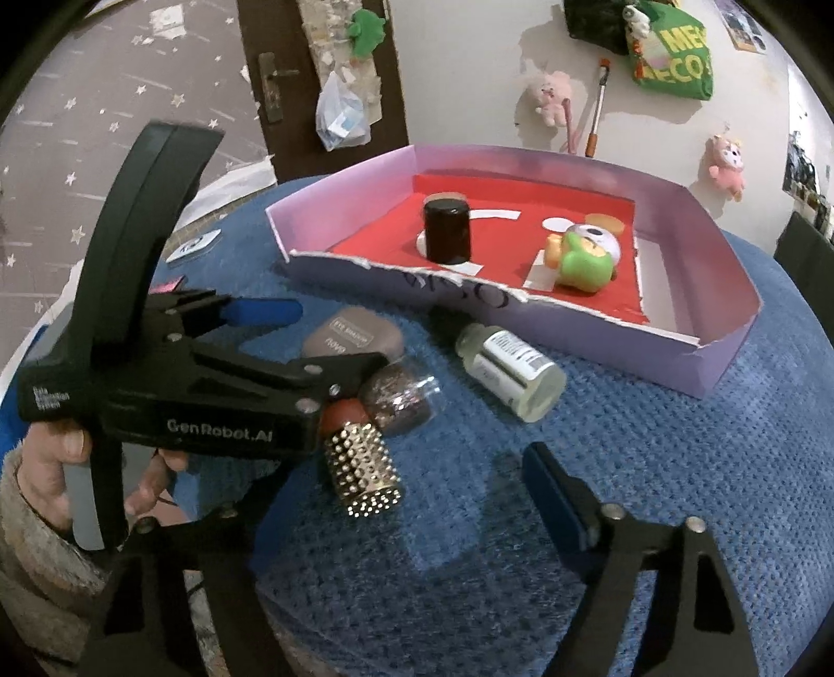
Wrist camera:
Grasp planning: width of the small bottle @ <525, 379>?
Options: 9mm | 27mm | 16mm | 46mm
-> 27mm
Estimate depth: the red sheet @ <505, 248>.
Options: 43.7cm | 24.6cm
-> 24.6cm
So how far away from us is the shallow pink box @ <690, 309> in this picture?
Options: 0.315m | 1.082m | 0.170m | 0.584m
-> 0.170m
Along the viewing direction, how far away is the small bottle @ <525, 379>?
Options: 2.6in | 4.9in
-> 4.9in
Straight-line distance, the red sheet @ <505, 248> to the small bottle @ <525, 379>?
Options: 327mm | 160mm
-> 160mm
